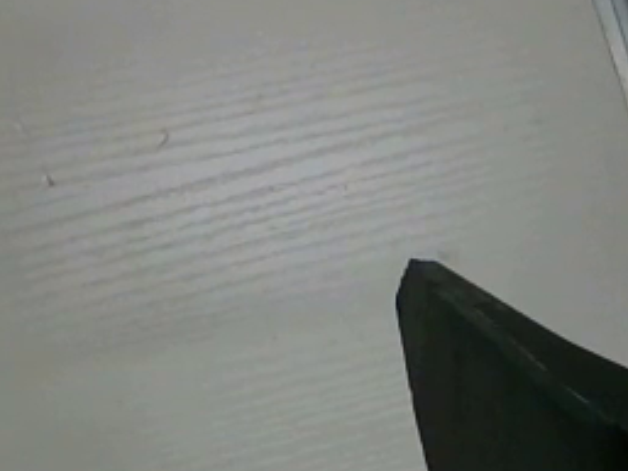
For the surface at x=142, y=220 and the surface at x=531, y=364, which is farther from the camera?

The surface at x=142, y=220 is more distant.

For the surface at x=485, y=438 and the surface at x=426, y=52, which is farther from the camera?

The surface at x=426, y=52 is more distant.

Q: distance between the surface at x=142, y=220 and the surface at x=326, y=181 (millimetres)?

It comes to 57 millimetres.

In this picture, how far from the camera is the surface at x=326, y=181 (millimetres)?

Somewhere near 298 millimetres.

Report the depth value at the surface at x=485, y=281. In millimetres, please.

Its depth is about 298 millimetres.

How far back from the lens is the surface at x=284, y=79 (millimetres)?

Its depth is about 301 millimetres.

